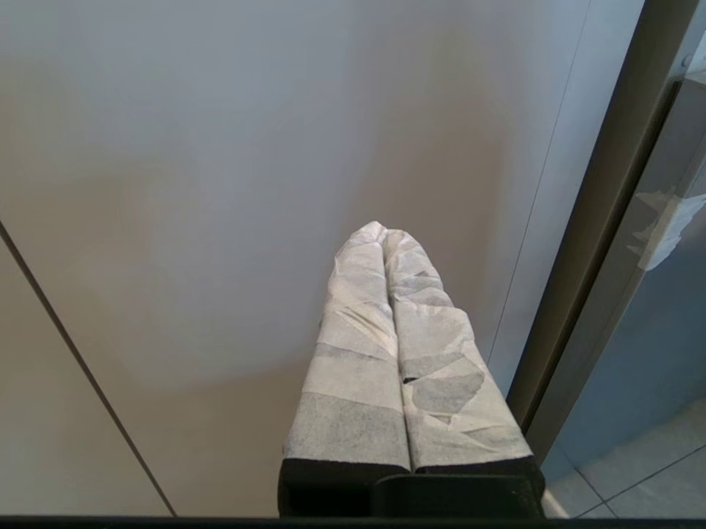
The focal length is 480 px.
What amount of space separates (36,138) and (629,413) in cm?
98.4

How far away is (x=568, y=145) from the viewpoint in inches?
19.45

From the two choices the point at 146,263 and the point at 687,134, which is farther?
the point at 687,134

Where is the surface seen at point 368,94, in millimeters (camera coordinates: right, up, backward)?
(11, 127, -358)

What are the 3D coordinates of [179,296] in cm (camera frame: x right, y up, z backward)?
(-14.6, -2.7, -39.9)

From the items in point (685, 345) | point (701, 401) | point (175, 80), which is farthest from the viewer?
point (701, 401)

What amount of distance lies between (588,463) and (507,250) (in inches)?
26.41

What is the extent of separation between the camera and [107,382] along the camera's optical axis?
42.4 cm

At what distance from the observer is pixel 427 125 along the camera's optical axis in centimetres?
39.9

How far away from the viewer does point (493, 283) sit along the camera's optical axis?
58.8cm

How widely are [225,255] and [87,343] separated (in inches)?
5.37

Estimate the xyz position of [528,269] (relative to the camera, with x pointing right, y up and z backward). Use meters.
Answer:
(0.219, -0.006, -0.604)

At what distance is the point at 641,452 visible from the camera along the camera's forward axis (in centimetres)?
100.0

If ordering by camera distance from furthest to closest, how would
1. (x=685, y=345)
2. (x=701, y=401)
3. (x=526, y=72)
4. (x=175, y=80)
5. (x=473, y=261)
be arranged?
(x=701, y=401), (x=685, y=345), (x=473, y=261), (x=526, y=72), (x=175, y=80)

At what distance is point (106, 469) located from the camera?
1.619ft

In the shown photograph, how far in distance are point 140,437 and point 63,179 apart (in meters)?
0.303

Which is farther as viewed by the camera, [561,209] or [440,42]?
[561,209]

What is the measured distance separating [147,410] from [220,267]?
18.4cm

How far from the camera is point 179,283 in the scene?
0.391m

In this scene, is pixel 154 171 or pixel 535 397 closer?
pixel 154 171

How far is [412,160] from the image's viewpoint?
0.415 m

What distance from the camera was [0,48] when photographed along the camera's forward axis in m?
0.249

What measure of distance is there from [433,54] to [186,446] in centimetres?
47.1
